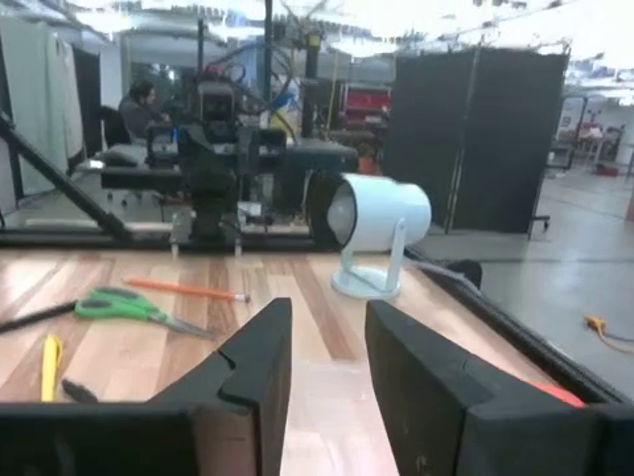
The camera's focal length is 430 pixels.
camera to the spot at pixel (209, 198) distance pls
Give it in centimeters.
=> roughly 72.8 centimeters
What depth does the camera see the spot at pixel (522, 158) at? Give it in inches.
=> roughly 162.4 inches
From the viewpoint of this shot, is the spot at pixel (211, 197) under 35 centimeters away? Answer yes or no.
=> no
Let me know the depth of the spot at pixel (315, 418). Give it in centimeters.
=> roughly 36.1 centimeters
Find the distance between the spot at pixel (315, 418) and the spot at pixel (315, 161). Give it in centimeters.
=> roughly 97.7 centimeters
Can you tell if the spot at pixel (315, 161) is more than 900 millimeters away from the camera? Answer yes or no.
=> yes
